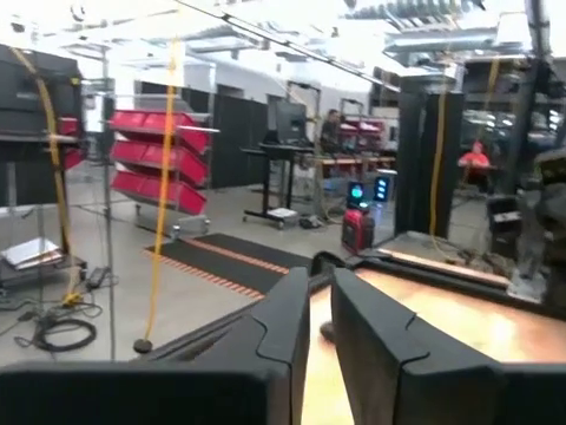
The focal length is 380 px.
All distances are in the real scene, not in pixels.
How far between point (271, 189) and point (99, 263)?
2.793 metres

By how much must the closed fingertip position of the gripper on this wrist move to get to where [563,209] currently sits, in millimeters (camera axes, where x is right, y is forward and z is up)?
(349, 371, 24)

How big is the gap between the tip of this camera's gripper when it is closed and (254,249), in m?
3.494

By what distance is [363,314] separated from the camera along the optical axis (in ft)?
0.251

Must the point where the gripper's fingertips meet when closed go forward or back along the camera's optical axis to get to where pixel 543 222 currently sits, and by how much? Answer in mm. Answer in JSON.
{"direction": "forward", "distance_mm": 400}

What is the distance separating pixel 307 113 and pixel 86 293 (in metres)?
3.265

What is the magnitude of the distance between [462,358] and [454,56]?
18.331ft

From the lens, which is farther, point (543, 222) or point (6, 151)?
point (6, 151)

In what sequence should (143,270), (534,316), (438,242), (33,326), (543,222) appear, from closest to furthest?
(543,222) < (534,316) < (33,326) < (143,270) < (438,242)

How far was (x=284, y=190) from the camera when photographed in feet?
16.091

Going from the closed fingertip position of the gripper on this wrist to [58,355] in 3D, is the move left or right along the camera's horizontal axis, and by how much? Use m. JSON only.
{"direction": "left", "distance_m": 1.070}

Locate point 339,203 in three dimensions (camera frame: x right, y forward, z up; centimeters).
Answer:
(77.2, 525.5, 12.0)

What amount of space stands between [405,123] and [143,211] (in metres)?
3.069

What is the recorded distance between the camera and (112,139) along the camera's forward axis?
4285mm

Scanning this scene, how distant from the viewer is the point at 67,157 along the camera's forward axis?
97.22 inches

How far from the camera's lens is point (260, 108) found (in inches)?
204.96

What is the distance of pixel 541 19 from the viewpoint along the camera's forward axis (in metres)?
2.080

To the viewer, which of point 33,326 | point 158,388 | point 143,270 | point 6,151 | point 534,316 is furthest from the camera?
point 143,270

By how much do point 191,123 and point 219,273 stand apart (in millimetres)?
1616

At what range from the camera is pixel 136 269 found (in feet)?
9.594

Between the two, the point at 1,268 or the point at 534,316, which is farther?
the point at 1,268

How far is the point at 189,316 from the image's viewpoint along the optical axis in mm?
2222

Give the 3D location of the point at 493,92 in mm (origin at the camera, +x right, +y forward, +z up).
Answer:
(2558, 4564, 1454)

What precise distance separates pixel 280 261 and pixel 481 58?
369.2 cm

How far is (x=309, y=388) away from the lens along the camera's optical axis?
15.92 inches

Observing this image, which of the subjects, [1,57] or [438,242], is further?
[438,242]

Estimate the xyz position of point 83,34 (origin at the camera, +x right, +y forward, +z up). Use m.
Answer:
(-2.203, 4.246, 1.957)
